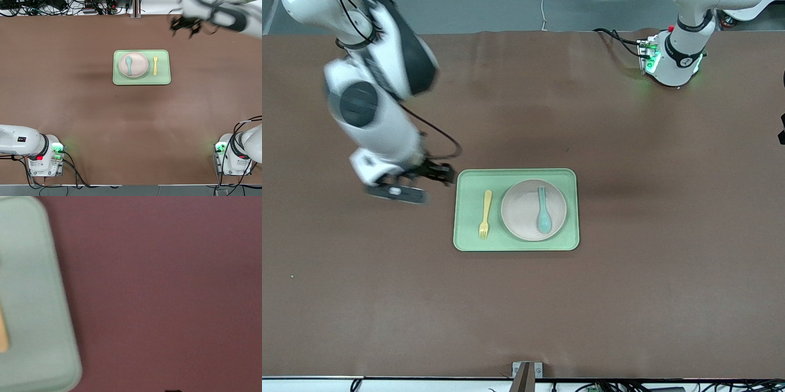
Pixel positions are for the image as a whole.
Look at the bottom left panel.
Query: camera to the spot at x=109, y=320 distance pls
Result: around 45.3 centimetres
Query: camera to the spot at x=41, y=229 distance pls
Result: around 41.1 centimetres
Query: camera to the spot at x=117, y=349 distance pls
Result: around 46.5 centimetres
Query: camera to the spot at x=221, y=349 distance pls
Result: around 47.7 centimetres
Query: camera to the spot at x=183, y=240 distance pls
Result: around 43.4 centimetres
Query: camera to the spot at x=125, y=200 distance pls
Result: around 41.5 centimetres
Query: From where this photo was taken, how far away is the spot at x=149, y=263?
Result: around 43.8 centimetres
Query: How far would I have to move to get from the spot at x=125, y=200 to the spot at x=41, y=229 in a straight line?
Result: around 10.7 centimetres
